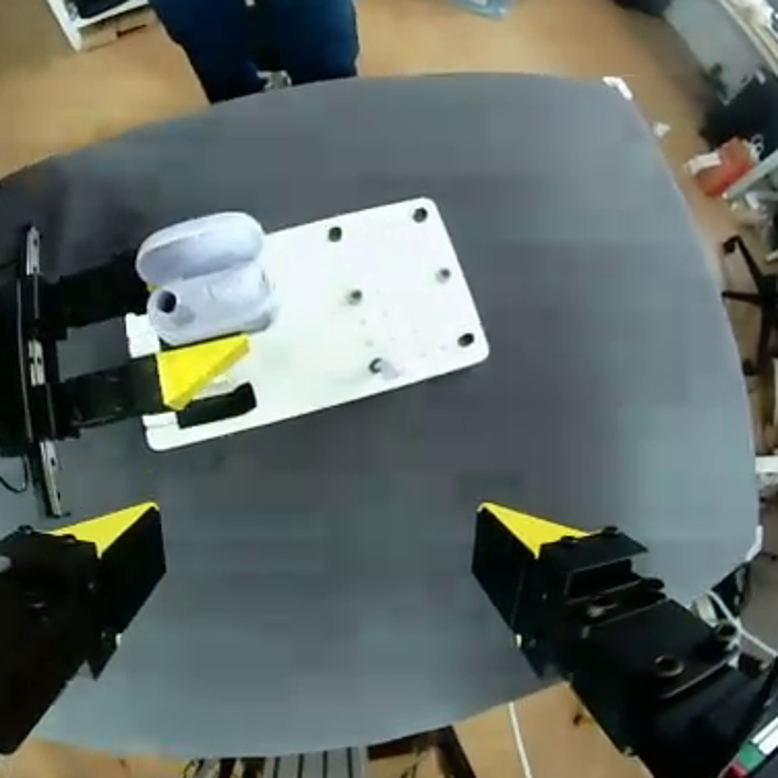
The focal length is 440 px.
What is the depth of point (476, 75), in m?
0.43
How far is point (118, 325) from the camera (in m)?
0.36
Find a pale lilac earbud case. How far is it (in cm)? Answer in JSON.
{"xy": [201, 274], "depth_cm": 15.4}
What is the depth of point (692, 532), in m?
0.34
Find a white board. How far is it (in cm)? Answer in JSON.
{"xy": [379, 321], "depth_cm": 36.2}
